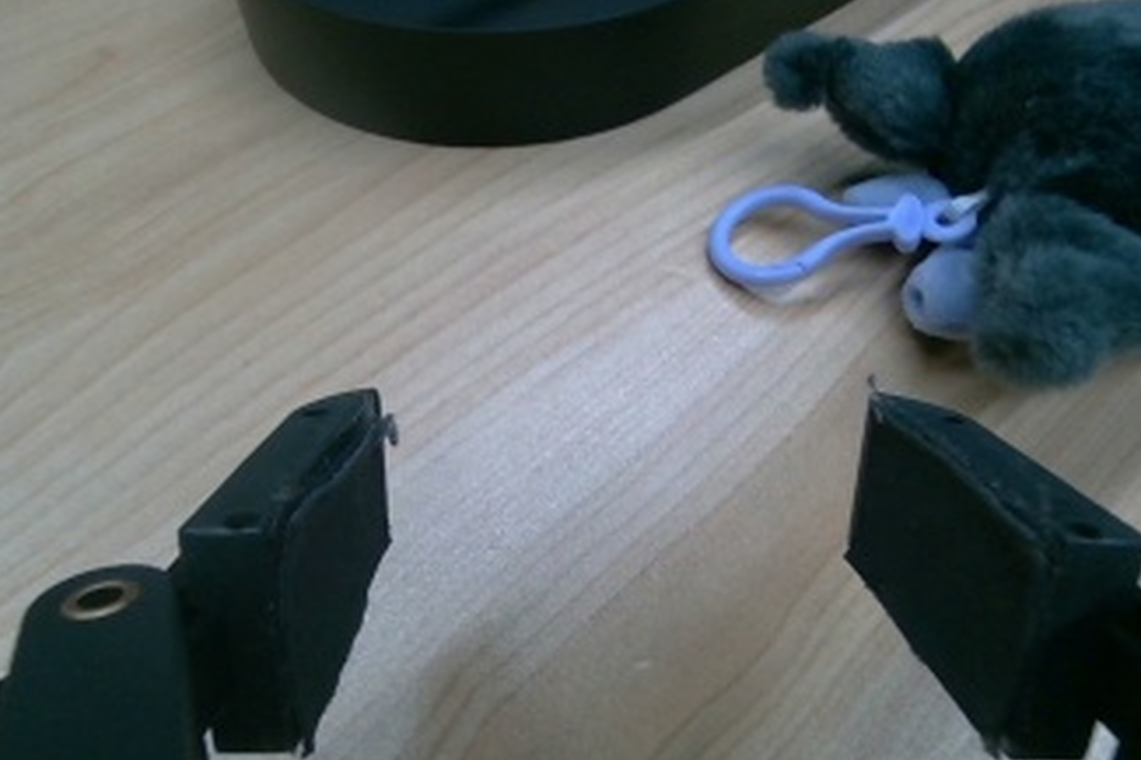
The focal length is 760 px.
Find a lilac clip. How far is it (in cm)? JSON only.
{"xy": [911, 222], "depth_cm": 15.2}
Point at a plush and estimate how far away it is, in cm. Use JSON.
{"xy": [1104, 117], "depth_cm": 12.8}
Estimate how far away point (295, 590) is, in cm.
7.2
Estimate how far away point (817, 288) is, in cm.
16.4
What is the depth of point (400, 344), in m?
0.157
